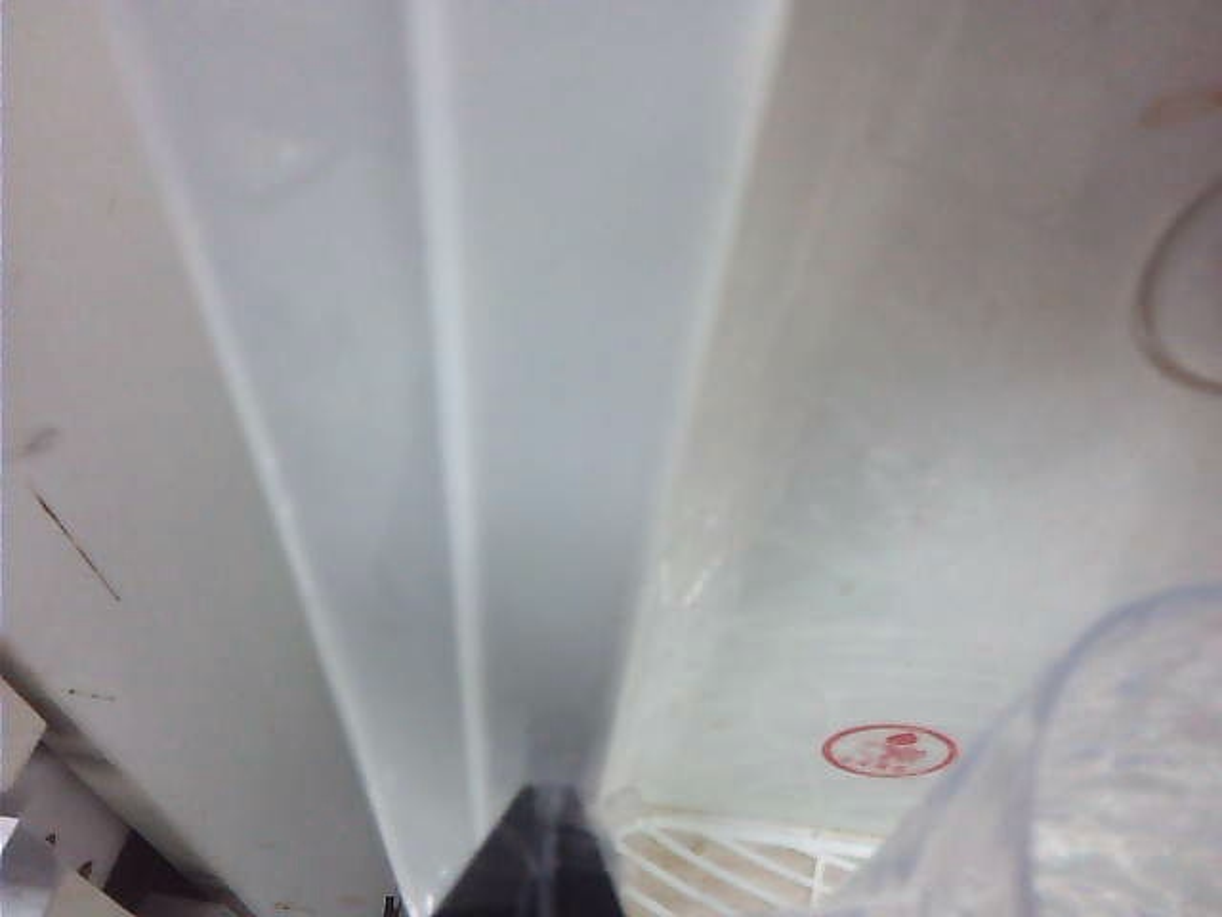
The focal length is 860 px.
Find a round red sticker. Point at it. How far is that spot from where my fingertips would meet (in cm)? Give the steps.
Where the fingertips would meet: pixel (542, 808), depth ≈ 9.5 cm
Round red sticker: pixel (890, 749), depth ≈ 17.2 cm
Forward = object depth − fingertip depth = 17.2 − 9.5 = 7.7 cm
Right of the fingertips ≈ 6.1 cm
Down from the fingertips ≈ 1.9 cm
Straight-line distance = √(forward² + right² + down²) = √(7.7² + 6.1² + 1.9²) = 10.0 cm
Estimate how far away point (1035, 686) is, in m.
0.150
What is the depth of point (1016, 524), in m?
0.118
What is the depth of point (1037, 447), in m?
0.107
